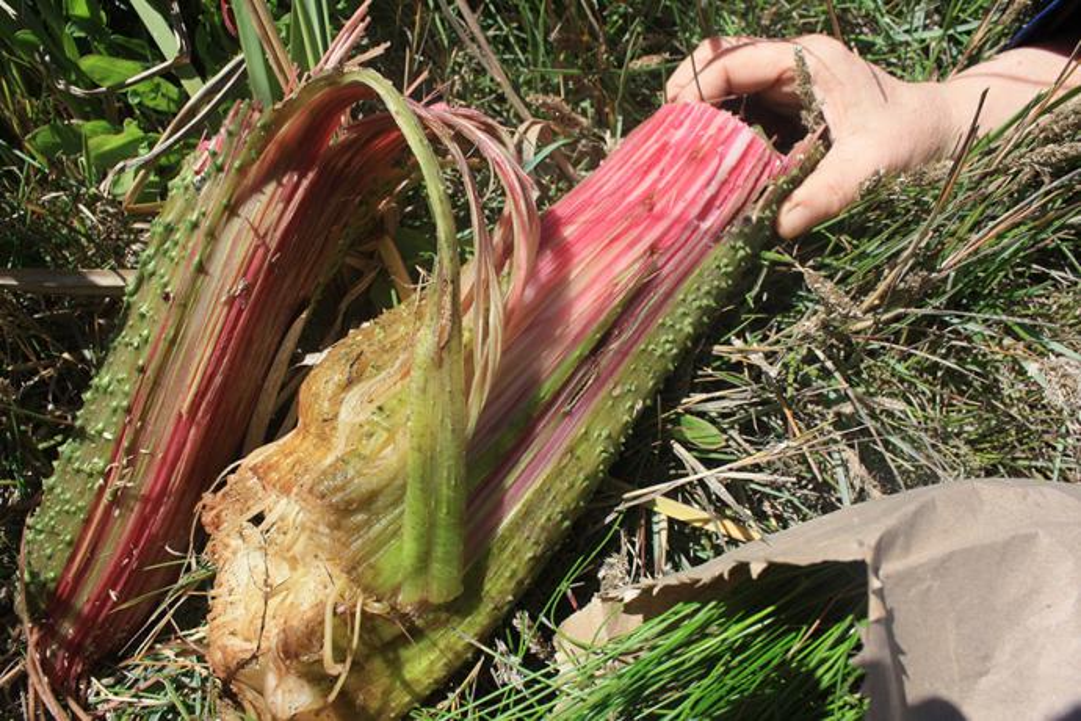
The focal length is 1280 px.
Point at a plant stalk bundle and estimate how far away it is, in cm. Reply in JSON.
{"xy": [198, 353], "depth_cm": 73.7}
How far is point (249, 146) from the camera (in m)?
0.712
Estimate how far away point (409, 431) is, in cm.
66.9
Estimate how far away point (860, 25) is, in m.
0.936
